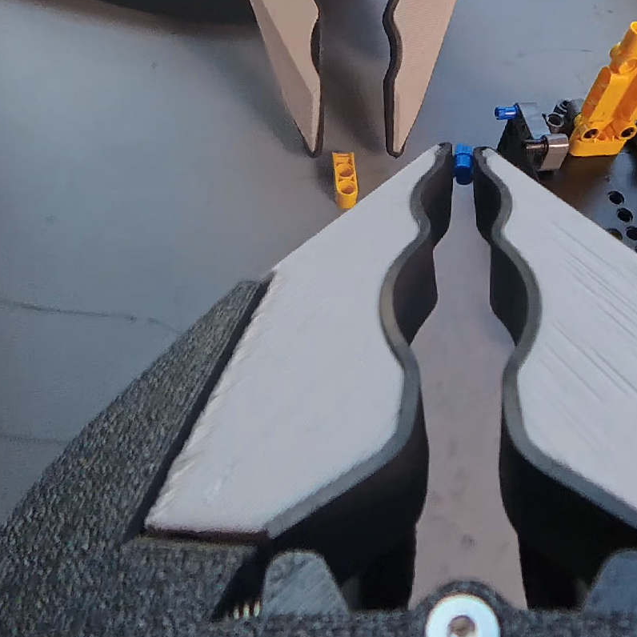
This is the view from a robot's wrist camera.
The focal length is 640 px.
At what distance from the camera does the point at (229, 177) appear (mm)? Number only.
242
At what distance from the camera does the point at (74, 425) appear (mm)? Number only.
200
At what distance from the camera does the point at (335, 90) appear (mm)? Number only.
266
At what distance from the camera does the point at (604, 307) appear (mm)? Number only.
85
